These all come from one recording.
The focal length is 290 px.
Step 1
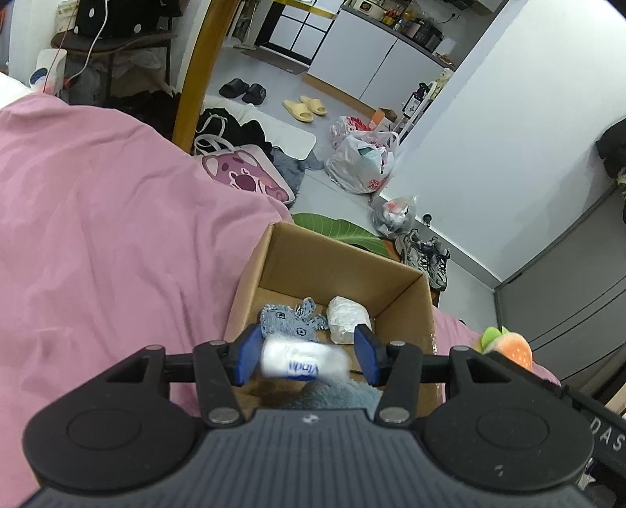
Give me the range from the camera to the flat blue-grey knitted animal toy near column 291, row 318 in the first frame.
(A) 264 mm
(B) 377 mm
(A)
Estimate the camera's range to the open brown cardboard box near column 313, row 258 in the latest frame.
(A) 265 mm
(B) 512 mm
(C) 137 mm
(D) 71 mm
(A)
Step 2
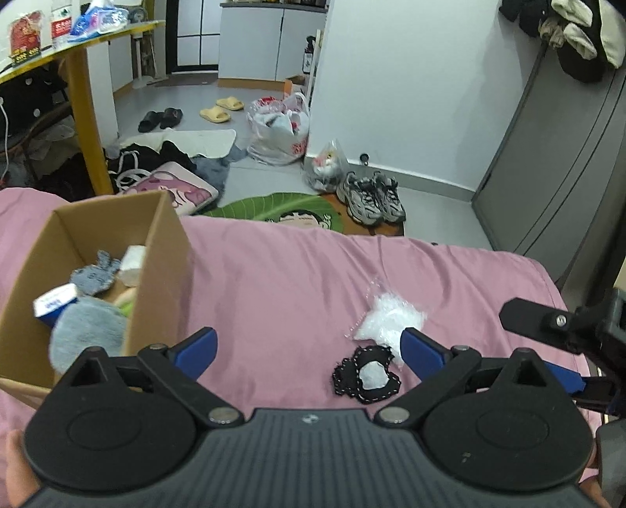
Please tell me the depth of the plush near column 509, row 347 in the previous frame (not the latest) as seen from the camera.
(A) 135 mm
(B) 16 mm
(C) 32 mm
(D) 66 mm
(A)
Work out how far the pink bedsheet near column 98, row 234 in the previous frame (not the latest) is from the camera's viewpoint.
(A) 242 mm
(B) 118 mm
(A)
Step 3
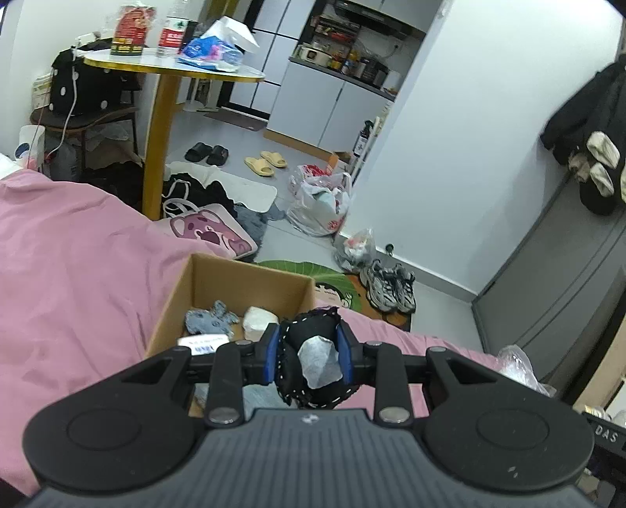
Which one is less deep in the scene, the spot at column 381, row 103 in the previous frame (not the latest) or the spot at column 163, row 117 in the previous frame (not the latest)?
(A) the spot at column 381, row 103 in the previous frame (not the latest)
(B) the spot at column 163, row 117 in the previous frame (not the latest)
(A)
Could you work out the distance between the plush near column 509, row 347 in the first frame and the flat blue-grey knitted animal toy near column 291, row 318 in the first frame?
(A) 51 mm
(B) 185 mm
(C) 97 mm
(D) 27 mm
(B)
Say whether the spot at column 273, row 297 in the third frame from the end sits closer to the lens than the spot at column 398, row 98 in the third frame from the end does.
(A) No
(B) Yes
(B)
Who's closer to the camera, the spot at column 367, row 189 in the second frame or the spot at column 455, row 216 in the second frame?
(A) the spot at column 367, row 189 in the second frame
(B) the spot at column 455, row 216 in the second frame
(A)
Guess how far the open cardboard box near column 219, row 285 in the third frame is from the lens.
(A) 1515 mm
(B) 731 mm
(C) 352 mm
(C)
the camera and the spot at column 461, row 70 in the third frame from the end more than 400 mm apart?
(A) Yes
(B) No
(A)
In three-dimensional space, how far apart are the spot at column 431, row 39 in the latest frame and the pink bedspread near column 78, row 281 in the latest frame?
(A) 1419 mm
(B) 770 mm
(A)
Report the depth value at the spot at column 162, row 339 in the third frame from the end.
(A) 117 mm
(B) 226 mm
(B)
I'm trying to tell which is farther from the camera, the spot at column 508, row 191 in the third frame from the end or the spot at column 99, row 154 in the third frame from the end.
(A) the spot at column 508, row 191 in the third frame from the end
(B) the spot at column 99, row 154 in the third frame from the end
(A)
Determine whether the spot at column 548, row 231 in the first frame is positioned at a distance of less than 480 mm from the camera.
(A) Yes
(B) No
(B)
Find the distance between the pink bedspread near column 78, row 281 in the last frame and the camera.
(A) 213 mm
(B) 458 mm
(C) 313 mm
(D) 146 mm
(C)
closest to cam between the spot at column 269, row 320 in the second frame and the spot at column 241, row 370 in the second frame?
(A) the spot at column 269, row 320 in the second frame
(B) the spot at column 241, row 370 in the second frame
(B)
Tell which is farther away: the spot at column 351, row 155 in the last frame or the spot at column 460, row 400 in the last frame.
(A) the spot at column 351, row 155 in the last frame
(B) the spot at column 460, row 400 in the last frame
(A)
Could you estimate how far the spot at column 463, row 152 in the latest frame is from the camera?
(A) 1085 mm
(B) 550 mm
(A)
